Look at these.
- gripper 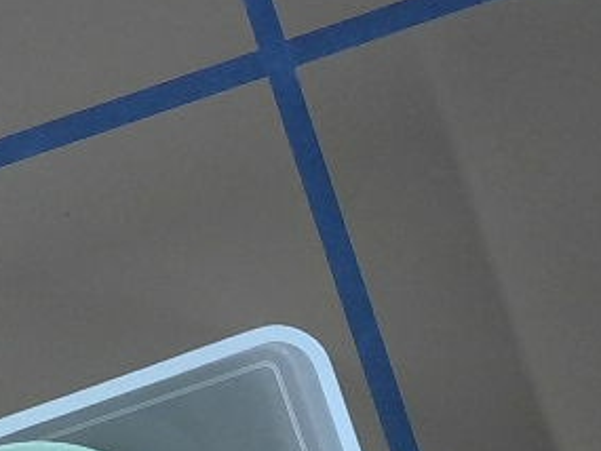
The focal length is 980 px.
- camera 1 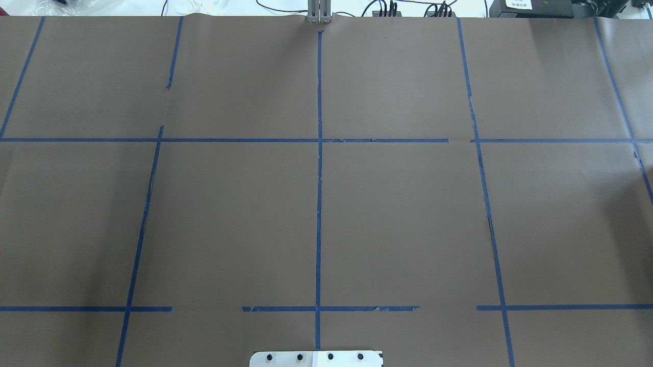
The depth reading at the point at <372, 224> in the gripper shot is 14.0 inches.
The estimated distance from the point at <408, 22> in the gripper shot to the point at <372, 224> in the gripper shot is 2.9 inches.
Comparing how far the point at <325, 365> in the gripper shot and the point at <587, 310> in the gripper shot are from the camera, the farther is the point at <587, 310> in the gripper shot.
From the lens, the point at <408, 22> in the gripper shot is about 14.2 inches away.
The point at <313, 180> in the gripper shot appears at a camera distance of 14.0 inches.
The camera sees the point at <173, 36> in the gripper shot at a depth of 14.1 inches.
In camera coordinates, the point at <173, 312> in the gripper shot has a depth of 13.8 inches.
